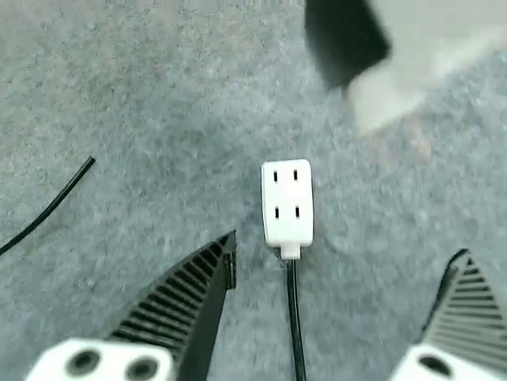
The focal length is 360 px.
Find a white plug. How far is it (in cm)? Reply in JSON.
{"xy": [287, 198], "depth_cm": 20.9}
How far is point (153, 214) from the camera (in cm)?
24.7
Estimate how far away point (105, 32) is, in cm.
31.1
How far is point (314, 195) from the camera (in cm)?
22.7
